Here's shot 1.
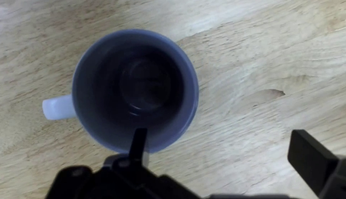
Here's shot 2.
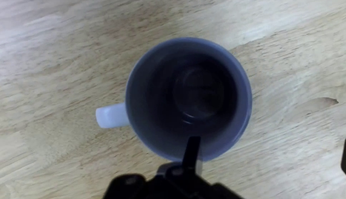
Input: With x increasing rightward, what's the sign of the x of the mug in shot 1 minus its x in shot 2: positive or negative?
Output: negative
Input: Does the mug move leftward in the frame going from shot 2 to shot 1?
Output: yes
